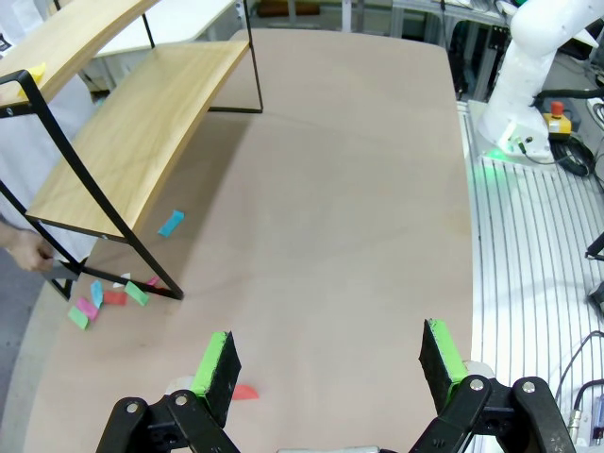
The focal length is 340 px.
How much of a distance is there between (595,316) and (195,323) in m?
0.762

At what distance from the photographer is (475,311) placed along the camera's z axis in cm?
55.9

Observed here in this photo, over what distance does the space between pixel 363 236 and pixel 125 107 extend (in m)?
0.405

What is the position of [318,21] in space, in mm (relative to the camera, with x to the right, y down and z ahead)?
(111, -1913, 2704)

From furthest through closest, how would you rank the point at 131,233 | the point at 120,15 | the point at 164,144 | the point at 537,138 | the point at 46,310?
the point at 46,310
the point at 537,138
the point at 164,144
the point at 131,233
the point at 120,15

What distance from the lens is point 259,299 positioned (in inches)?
17.50

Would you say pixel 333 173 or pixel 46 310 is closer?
pixel 333 173

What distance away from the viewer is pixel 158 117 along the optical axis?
41.6 centimetres

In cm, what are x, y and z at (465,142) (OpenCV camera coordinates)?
(40.5, -22.9, 78.6)

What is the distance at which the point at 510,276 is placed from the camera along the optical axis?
58.8 cm

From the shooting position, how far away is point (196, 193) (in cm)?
55.0

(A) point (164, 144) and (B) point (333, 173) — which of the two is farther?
(B) point (333, 173)

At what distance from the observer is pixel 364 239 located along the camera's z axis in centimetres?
48.8

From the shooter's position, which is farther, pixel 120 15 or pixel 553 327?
pixel 553 327

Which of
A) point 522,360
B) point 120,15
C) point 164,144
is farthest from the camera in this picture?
point 522,360

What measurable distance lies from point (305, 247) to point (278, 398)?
0.210 m

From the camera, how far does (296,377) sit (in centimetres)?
38.8

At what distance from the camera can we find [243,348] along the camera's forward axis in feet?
1.345

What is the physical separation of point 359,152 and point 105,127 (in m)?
0.415

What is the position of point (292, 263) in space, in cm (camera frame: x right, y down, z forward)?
(-2.0, 4.4, 47.2)

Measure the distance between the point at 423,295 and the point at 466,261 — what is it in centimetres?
9.0

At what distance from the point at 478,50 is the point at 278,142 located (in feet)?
7.448

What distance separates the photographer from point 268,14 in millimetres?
2914
